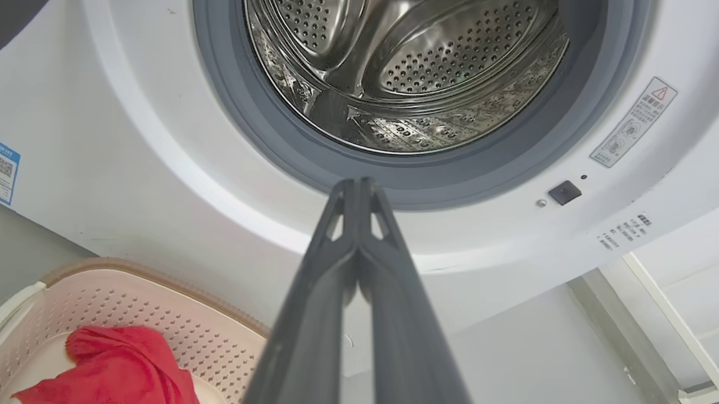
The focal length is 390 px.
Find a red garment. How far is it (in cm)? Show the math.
Pixel: (128, 374)
Edge pixels: (18, 393), (194, 393)
Size in pixels = 194 - 18 = 176 px
Actual size: about 16.4 cm
Depth = focal length * actual size / size in pixels = 390 * 16.4 / 176 = 36.3 cm
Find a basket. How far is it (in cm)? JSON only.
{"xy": [104, 292], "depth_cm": 40.9}
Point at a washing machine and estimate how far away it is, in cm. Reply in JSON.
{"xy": [570, 62], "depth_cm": 33.5}
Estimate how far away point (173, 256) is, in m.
0.466
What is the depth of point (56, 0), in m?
0.288
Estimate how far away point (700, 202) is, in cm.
33.5
